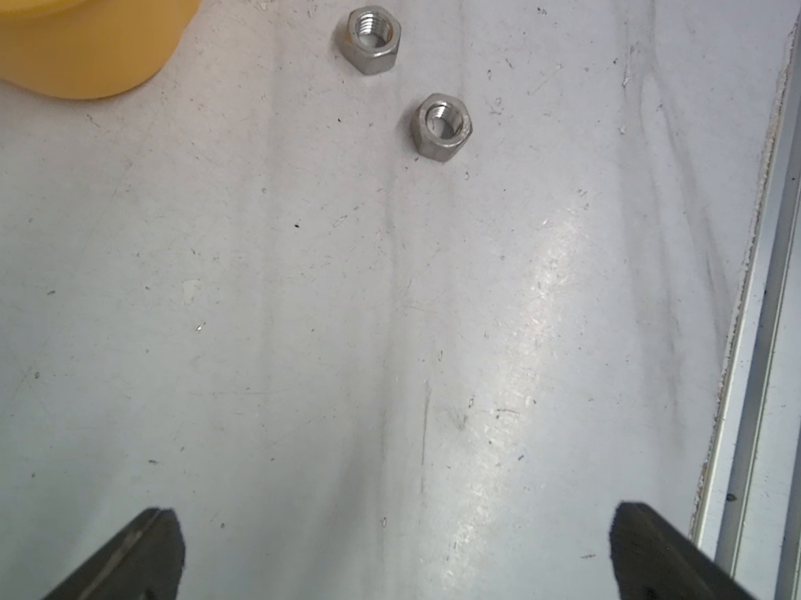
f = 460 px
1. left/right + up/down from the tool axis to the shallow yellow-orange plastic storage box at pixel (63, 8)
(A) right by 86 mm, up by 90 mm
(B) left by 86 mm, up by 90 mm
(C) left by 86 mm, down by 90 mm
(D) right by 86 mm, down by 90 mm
B
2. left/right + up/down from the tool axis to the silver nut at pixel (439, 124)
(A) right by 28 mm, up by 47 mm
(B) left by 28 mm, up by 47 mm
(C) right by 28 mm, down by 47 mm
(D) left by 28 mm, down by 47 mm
A
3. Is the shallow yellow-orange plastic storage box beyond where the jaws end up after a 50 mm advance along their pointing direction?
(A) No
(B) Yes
B
